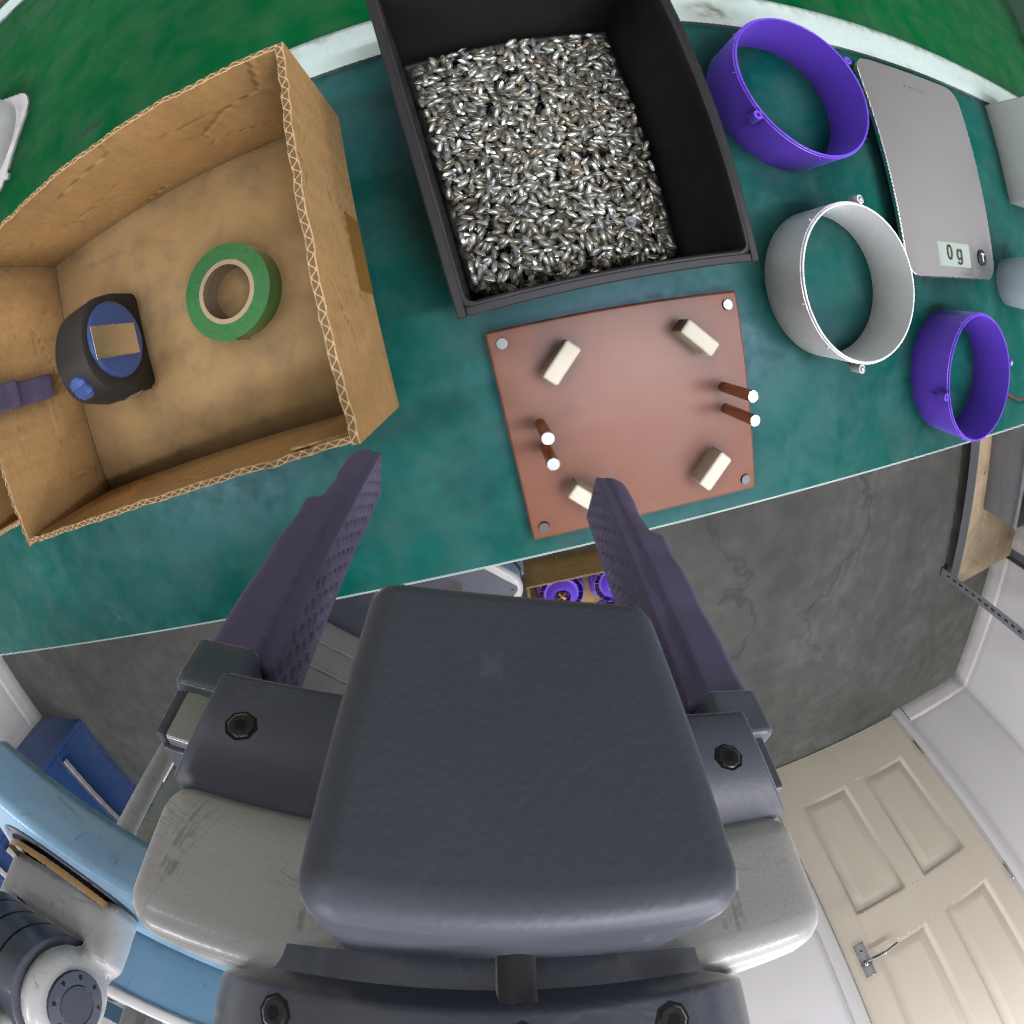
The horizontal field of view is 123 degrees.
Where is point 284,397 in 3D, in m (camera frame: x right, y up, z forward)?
(-0.146, 0.074, 0.278)

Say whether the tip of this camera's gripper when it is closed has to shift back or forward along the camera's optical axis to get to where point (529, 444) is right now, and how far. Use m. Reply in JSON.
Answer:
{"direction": "forward", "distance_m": 0.173}

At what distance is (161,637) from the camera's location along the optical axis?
130.1cm

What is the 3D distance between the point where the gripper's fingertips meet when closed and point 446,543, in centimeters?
21.5

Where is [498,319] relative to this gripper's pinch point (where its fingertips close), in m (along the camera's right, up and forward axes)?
(-0.001, 0.124, 0.146)

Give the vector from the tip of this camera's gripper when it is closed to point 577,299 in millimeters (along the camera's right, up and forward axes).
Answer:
(55, 139, 143)

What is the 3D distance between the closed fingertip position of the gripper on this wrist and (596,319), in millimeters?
199

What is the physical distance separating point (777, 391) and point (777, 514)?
1048 mm

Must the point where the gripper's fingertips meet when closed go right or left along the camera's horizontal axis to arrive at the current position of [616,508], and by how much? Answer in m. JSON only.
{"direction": "right", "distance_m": 0.041}

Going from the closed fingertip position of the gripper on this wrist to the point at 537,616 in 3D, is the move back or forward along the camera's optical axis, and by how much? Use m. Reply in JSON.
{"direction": "back", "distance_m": 0.120}

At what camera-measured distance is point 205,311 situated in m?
0.23

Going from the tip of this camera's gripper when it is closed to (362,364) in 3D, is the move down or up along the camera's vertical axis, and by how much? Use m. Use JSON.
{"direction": "up", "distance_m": 0.063}

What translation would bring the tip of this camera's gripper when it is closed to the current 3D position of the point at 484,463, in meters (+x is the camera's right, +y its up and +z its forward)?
(-0.012, 0.026, 0.185)

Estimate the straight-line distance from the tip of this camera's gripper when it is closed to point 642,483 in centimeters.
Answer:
21.7

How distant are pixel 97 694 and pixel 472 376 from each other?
2.26 meters

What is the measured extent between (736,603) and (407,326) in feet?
4.38

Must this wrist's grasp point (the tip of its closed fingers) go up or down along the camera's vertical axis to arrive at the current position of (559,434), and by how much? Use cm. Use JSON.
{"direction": "up", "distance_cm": 4.6}

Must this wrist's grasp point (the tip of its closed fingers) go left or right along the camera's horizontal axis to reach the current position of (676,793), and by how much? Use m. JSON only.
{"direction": "right", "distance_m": 0.021}

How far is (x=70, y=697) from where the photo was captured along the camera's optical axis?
56.37 inches

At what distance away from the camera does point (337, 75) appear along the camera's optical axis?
0.762 ft
